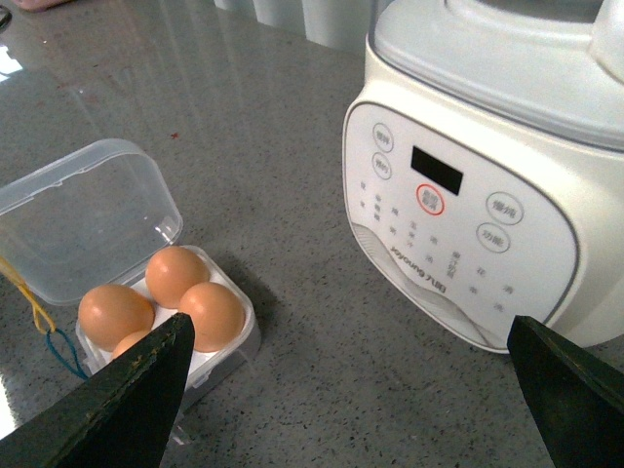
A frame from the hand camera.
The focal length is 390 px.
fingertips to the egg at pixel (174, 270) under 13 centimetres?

nope

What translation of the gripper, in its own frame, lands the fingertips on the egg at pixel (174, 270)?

left 10.2 centimetres; down 8.0 centimetres; forward 13.9 centimetres

